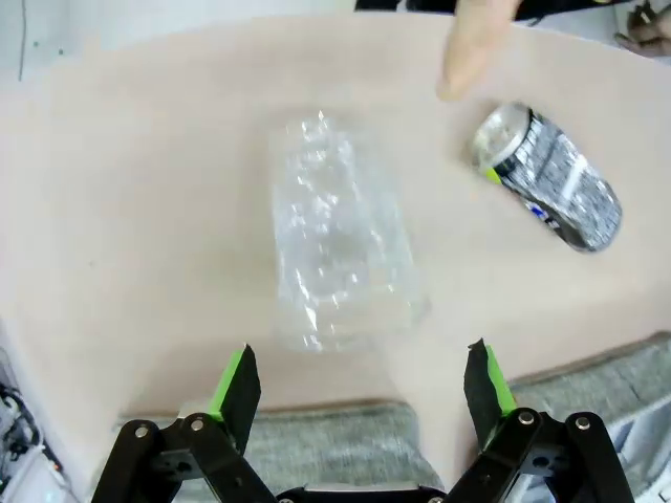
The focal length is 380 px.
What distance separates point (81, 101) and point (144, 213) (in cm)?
9.4

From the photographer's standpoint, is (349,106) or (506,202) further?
(506,202)

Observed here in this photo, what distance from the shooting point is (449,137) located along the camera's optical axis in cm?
23.2

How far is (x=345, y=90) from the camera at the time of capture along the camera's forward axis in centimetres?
21.8

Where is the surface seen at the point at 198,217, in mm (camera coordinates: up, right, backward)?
(26, -91, -236)

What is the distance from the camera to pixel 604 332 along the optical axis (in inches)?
11.78

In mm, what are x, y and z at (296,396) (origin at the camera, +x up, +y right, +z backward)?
(-111, -34, -288)

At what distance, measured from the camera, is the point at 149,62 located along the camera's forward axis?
7.87 inches

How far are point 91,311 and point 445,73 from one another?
308 mm

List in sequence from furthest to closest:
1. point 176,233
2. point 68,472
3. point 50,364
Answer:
point 68,472, point 50,364, point 176,233

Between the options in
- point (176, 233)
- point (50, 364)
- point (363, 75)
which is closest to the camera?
point (363, 75)

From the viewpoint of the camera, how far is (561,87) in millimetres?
224

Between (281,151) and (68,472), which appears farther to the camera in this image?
(68,472)

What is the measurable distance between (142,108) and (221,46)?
65 millimetres

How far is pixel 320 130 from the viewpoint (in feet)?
0.737

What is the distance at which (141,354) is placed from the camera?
0.267 meters

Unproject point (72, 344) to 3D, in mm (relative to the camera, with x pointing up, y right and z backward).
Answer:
(-74, -224, -260)

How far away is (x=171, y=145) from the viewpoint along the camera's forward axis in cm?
21.9

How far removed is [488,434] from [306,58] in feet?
0.709

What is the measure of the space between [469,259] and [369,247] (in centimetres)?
7.4

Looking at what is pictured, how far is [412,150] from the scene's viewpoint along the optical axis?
233mm

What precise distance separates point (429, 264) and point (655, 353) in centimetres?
28.9

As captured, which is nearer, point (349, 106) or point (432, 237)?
point (349, 106)
